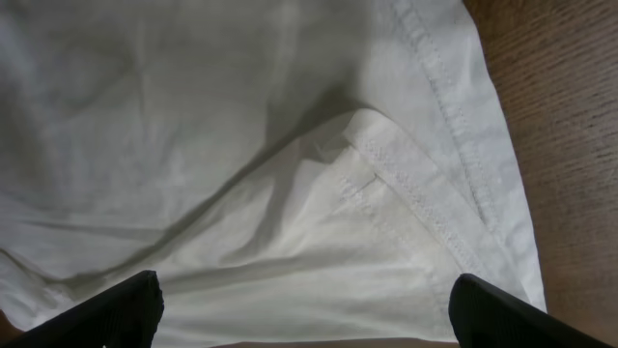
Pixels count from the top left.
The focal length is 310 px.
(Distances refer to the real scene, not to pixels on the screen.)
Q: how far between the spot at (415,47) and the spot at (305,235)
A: Approximately 12.0 cm
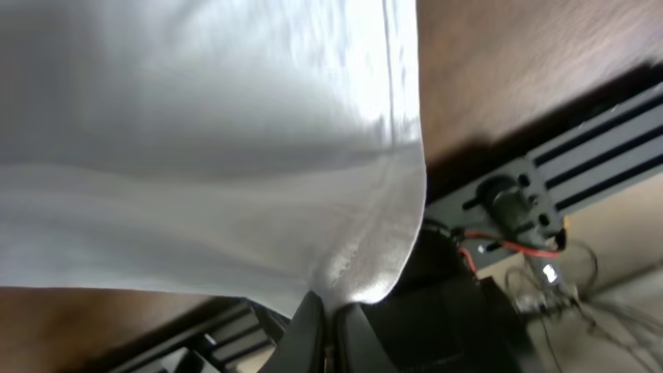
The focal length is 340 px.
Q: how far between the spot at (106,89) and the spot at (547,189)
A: Approximately 32.5 cm
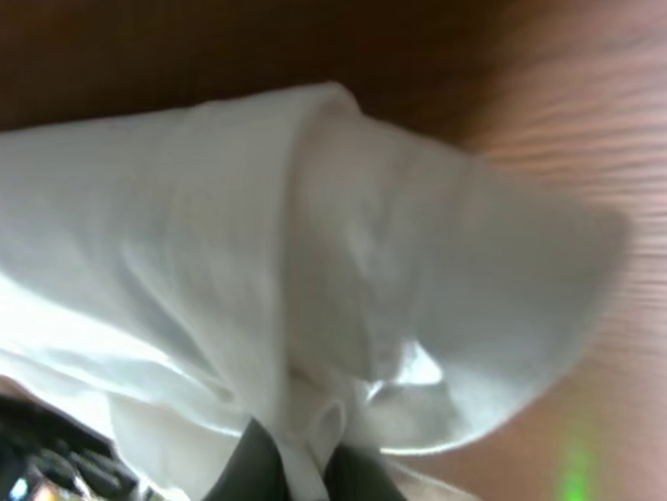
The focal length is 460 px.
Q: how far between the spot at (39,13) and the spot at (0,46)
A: Approximately 1.5 cm
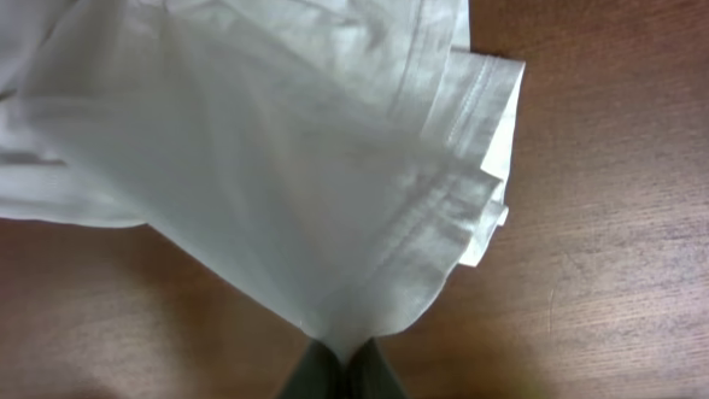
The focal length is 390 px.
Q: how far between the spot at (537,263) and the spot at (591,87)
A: Approximately 10.2 cm
